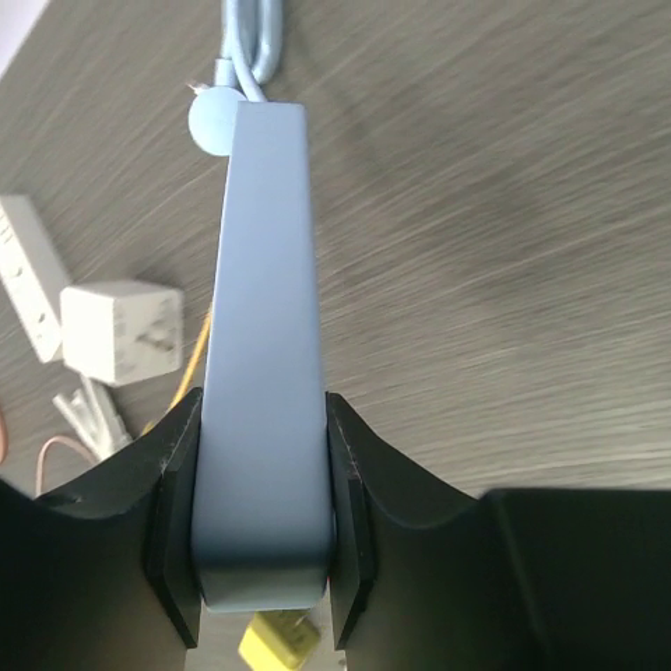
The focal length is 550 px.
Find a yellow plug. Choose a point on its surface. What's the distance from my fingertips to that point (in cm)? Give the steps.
Where the fingertips would meet: at (268, 401), depth ≈ 14.9 cm
Yellow plug: at (281, 639), depth ≈ 34.6 cm
Forward = object depth - fingertip depth = 34.6 - 14.9 = 19.7 cm
Right of the fingertips ≈ 0.5 cm
Down from the fingertips ≈ 17.6 cm
Distance = √(forward² + right² + down²) = √(19.7² + 0.5² + 17.6²) = 26.4 cm
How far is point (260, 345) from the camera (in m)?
0.125
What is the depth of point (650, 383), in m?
0.214
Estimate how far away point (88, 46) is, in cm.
40.4
